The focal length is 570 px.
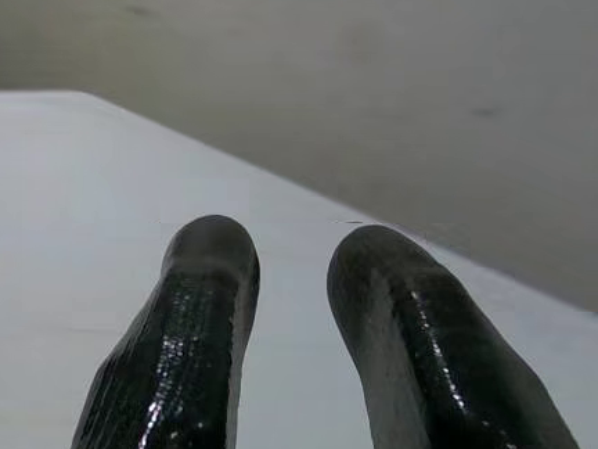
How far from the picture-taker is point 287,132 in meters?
0.83

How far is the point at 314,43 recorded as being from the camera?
0.79 metres

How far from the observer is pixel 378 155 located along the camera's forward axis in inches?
31.77

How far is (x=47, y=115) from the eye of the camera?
0.76 metres

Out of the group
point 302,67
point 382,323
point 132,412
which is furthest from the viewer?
point 302,67

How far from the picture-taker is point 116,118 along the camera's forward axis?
0.75 meters

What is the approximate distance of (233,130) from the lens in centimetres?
88.0

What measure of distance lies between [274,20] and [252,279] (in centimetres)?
78.1

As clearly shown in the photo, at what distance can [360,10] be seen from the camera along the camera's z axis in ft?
2.54

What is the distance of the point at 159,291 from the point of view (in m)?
0.07

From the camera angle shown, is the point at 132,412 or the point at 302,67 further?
the point at 302,67

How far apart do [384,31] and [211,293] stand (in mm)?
766

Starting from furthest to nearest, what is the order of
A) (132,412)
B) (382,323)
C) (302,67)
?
(302,67), (382,323), (132,412)

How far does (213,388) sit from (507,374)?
33mm

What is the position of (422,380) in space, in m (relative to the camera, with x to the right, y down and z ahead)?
(0.014, 0.018, 0.067)

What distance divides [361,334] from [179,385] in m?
0.04

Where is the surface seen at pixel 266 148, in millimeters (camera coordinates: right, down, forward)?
(-50, -116, 857)

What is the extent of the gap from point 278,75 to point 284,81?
12mm

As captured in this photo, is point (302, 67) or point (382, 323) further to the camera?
point (302, 67)

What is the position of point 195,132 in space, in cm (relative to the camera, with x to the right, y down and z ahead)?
(-17.2, -15.4, 92.3)

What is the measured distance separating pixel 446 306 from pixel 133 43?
1.00 m

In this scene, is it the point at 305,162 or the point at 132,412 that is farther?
the point at 305,162

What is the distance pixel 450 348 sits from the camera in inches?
2.66
